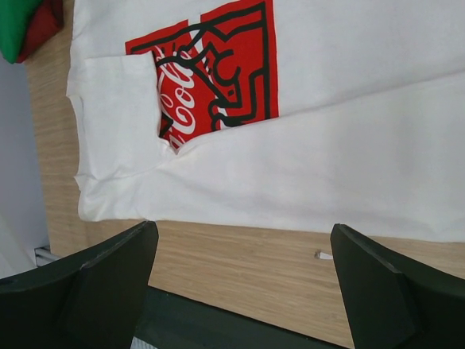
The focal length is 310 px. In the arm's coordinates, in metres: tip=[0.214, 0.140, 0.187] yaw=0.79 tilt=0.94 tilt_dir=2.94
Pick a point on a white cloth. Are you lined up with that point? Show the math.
White cloth: pixel (401, 162)
Going straight down, the gripper lands at: (358, 190)
Error right in the picture ≈ 0.034 m
Error up in the picture ≈ 0.027 m
Picture right, in the arm's axes = (cos(yaw), sin(yaw)) = (cos(0.79), sin(0.79)) = (0.704, 0.710)
Picture up, in the arm's axes = (-sin(yaw), cos(yaw)) = (-0.710, 0.704)
Move = error right · picture right + error up · picture up = 0.034 · (0.704, 0.710) + 0.027 · (-0.710, 0.704) = (0.005, 0.043) m
Target = tip + move = (0.214, 0.140) + (0.005, 0.043) = (0.219, 0.183) m
Distance to move = √(0.005² + 0.043²) = 0.043 m
Lined up (within 0.02 m)? 0.043 ≥ 0.02, so no
